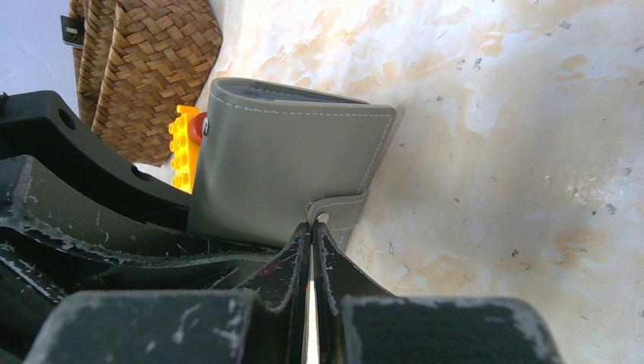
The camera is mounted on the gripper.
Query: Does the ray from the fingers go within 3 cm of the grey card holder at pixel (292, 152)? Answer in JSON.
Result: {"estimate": false}
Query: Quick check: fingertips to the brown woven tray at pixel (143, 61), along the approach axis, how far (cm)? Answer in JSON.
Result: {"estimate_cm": 17}
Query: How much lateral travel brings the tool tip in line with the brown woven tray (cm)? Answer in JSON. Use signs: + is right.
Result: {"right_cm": -14}
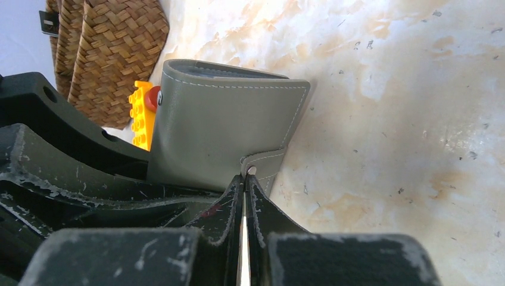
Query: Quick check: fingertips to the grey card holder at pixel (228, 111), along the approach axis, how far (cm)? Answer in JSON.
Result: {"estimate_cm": 1}
